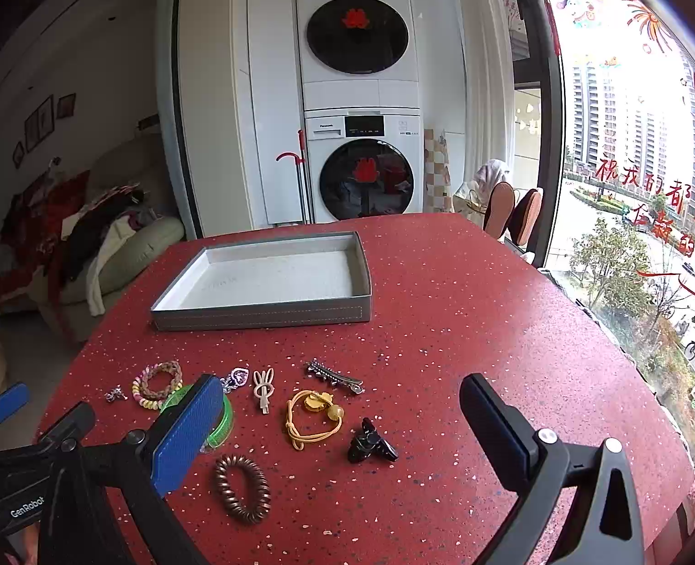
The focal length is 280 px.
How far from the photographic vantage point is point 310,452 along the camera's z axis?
0.189 meters

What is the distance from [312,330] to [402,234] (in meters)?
0.327

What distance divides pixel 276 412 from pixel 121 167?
6.213ft

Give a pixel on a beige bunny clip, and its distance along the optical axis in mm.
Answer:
(263, 387), 245 mm

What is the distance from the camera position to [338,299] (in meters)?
0.308

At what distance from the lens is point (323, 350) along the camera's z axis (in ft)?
0.958

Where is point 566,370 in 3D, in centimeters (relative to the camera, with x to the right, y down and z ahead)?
(24.1, 9.2, 22.8)

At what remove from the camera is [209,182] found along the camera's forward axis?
3.576 feet

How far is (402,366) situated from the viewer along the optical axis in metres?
0.266

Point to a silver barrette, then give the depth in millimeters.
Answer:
[334,376], 248 millimeters

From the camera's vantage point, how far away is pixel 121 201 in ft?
3.277

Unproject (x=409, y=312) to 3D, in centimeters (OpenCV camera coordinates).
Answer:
(7.6, 3.7, 34.0)

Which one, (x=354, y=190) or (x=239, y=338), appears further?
(x=354, y=190)

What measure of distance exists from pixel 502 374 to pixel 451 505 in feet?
0.475

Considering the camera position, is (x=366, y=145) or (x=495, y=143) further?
(x=366, y=145)

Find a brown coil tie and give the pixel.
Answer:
[241,487]

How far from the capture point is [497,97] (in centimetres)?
95.0

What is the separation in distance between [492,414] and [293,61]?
1578mm

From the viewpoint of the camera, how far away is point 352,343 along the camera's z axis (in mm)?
298

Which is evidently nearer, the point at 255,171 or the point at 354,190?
the point at 255,171

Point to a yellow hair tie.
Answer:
(311, 416)
